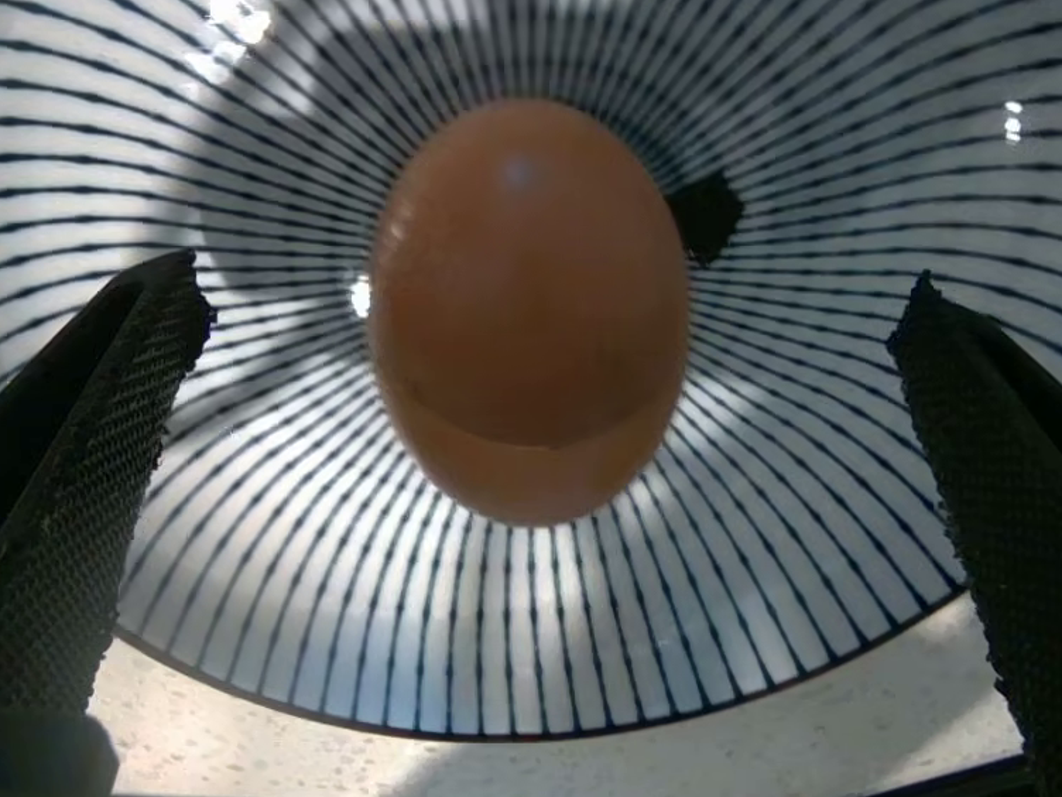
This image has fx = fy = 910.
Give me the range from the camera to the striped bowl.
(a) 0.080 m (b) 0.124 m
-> b
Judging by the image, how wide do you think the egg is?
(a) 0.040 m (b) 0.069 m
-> a
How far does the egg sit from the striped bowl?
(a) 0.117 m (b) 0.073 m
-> b
